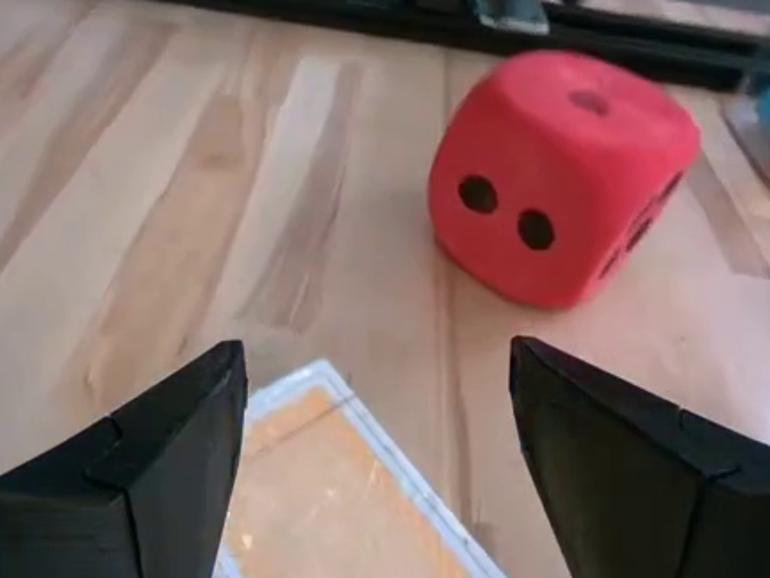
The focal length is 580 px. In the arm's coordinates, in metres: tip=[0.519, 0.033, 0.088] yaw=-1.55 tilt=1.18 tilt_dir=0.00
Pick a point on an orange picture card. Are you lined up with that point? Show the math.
Orange picture card: at (321, 509)
Going straight down, the gripper lands at: (354, 535)
Error right in the image ≈ -0.009 m
Error up in the image ≈ 0.006 m
Image right, in the arm's axes = (cos(yaw), sin(yaw)) = (cos(-1.55), sin(-1.55)) = (0.021, -1.000)
Image up, in the arm's axes = (-sin(yaw), cos(yaw)) = (1.000, 0.021)
Move = error right × image right + error up × image up = -0.009 × (0.021, -1.000) + 0.006 × (1.000, 0.021) = (0.006, 0.009) m
Target = tip + move = (0.519, 0.033) + (0.006, 0.009) = (0.525, 0.042) m
Length of the move = √(0.006² + 0.009²) = 0.011 m
Lined up (within 0.02 m)? 0.011 < 0.02, so yes
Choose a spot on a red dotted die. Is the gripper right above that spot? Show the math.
Red dotted die: at (560, 170)
Going straight down, the gripper lands at: (354, 535)
Error right in the image ≈ 0.071 m
Error up in the image ≈ 0.108 m
Image right, in the arm's axes = (cos(yaw), sin(yaw)) = (cos(-1.55), sin(-1.55)) = (0.021, -1.000)
Image up, in the arm's axes = (-sin(yaw), cos(yaw)) = (1.000, 0.021)
Move = error right × image right + error up × image up = 0.071 × (0.021, -1.000) + 0.108 × (1.000, 0.021) = (0.109, -0.069) m
Target = tip + move = (0.519, 0.033) + (0.109, -0.069) = (0.628, -0.036) m
Length of the move = √(0.109² + (-0.069)²) = 0.129 m
Lined up (within 0.02 m)? 0.129 ≥ 0.02, so no
